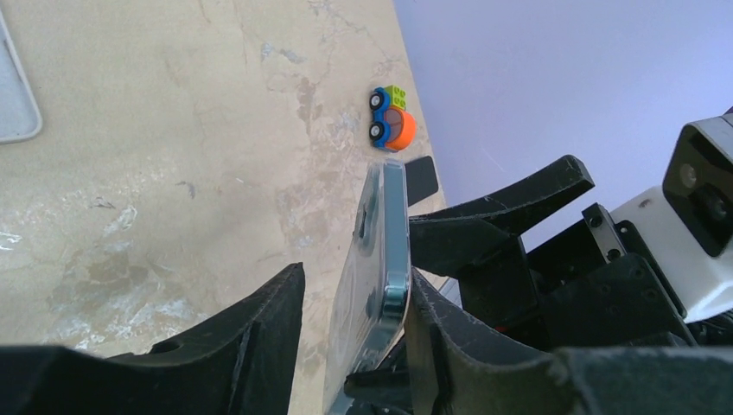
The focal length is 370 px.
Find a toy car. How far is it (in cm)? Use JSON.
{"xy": [391, 118], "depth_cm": 56.1}
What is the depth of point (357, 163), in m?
0.543
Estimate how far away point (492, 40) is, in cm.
61.3
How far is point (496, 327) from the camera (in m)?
0.194
